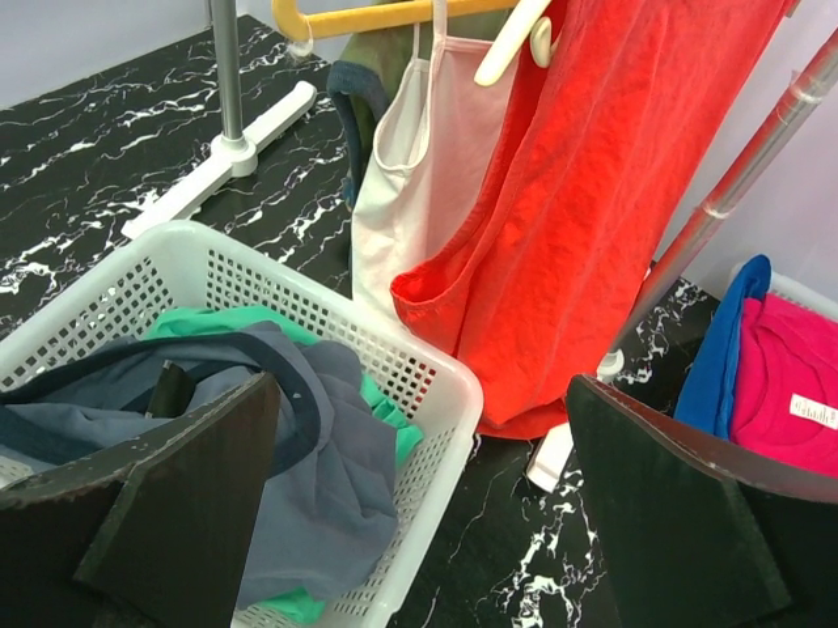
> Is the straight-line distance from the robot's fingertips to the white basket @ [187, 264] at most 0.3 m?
No
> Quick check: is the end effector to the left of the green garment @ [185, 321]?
No
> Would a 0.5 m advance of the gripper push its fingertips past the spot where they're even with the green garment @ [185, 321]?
Yes
